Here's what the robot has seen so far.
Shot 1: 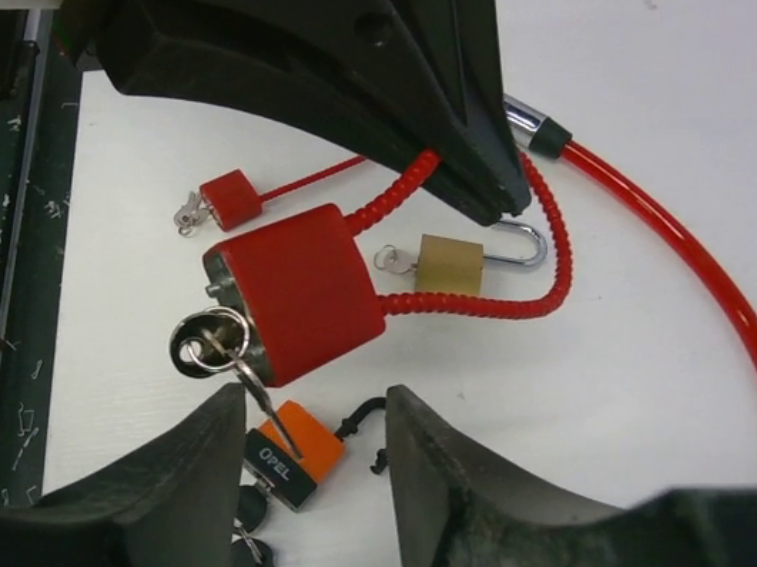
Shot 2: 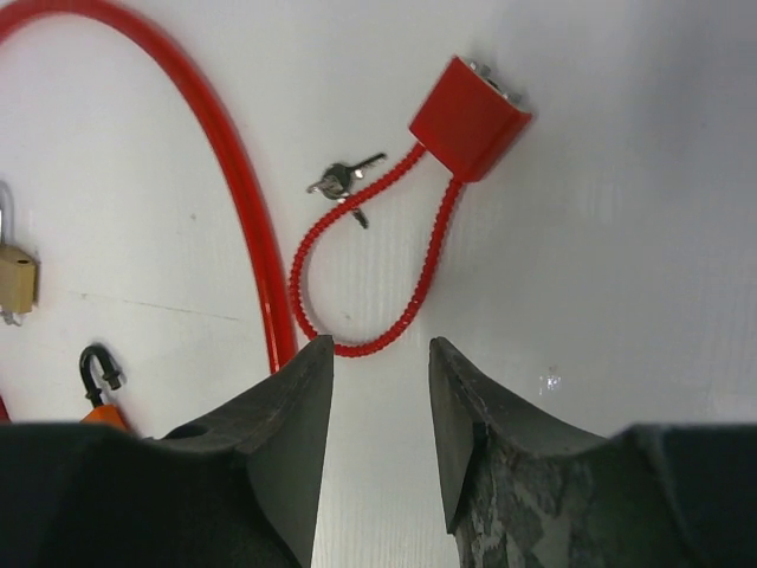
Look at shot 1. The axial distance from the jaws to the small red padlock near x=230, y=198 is 22.0 cm.
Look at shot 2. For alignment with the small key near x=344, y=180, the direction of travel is left.
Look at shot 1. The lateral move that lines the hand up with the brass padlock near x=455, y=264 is 8.6 cm right.
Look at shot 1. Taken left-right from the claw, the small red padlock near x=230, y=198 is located 5.7 cm left.
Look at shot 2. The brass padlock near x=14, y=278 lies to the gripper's left.
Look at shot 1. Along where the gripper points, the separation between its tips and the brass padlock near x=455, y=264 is 17.3 cm.
